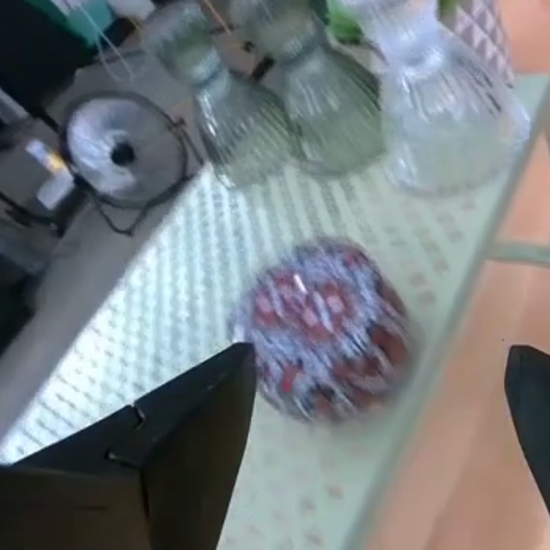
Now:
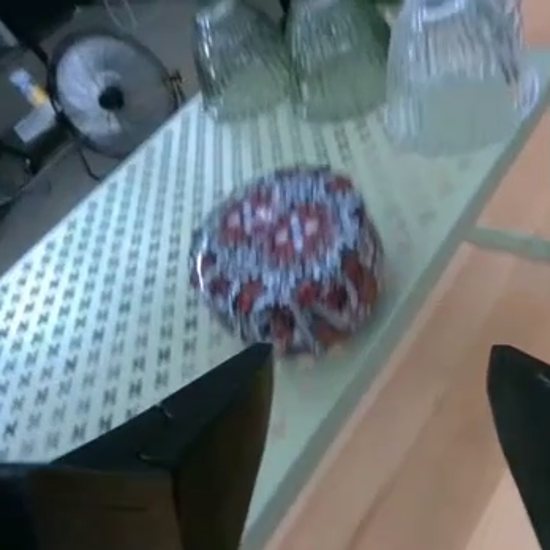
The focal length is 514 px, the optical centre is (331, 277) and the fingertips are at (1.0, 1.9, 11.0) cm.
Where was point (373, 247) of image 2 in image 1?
[395, 311]
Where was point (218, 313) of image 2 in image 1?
[265, 396]
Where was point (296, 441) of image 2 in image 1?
[352, 500]
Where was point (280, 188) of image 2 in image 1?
[301, 270]
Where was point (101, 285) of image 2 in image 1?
[151, 366]
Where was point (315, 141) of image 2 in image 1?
[324, 197]
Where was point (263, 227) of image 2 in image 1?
[292, 310]
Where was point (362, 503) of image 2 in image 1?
[423, 535]
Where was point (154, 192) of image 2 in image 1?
[182, 266]
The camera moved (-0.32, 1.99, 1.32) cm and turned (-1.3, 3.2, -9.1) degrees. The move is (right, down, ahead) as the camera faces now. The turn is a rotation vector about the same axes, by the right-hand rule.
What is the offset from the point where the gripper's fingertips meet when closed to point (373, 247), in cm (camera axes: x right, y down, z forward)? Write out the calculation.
Match in image 1: (395, 311)
Lens distortion: small
Without the rotation = (395, 311) rotated by (1.3, -3.2, 9.1) degrees = (361, 307)
Parallax in y = 307 − 247 = 60 px
Pixels from centre = 307 − 277 = 30 px
Depth = (focal length × move down − pixels from centre × move ahead) / parallax = (514 × 1.99 − 30 × 1.32) / 60 = (1022.86 − 39.6) / 60 = 983.26 / 60 = 16.4 cm
Right of the camera = (x − centre x) × depth / focal length = (373 − 331) × 16.4 / 514 = 1.3 cm
Down from the camera = (y − centre y) × depth / focal length = (247 − 277) × 16.4 / 514 = -1.0 cm
From the fingertips = (right, down, depth) − fingertips = (1.3, -1.0, 16.4) − (1.0, 1.9, 11.0) = (0.3, -2.9, 5.4) cm
Would closing now pinch that exact spot? no
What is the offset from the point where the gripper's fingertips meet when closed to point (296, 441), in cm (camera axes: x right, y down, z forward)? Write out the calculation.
Match in image 1: (352, 500)
Lens distortion: small
Without the rotation = (352, 500) rotated by (1.3, -3.2, 9.1) degrees = (289, 485)
Parallax in y = 485 − 441 = 44 px
Pixels from centre = 485 − 277 = 208 px
Depth = (focal length × move down − pixels from centre × move ahead) / parallax = (514 × 1.99 − 208 × 1.32) / 44 = (1022.86 − 274.56) / 44 = 748.3 / 44 = 17.0 cm
Right of the camera = (x − centre x) × depth / focal length = (296 − 331) × 17.0 / 514 = -1.2 cm
Down from the camera = (y − centre y) × depth / focal length = (441 − 277) × 17.0 / 514 = 5.4 cm
From the fingertips = (right, down, depth) − fingertips = (-1.2, 5.4, 17.0) − (1.0, 1.9, 11.0) = (-2.2, 3.5, 6.0) cm
Would closing now pinch that exact spot? no
